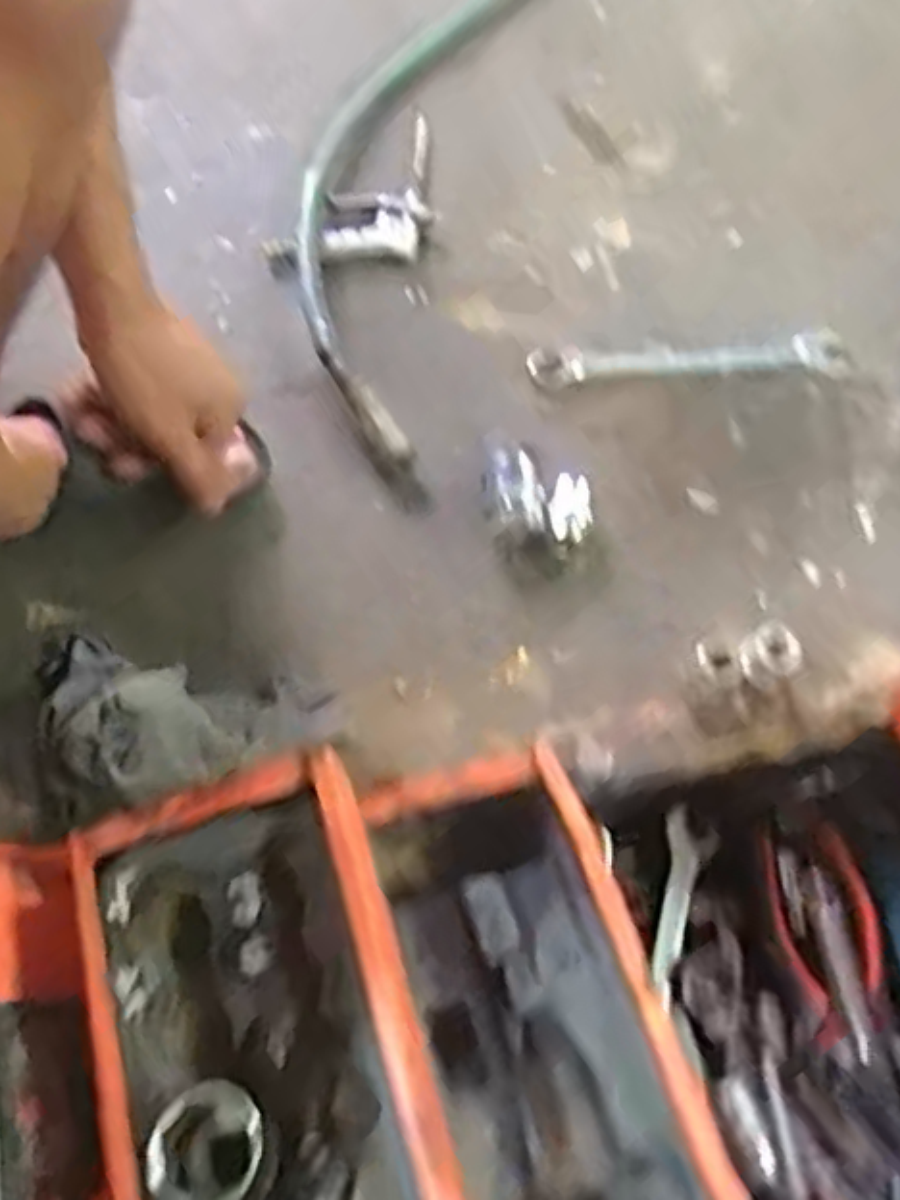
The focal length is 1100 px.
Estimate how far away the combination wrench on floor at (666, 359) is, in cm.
76.2
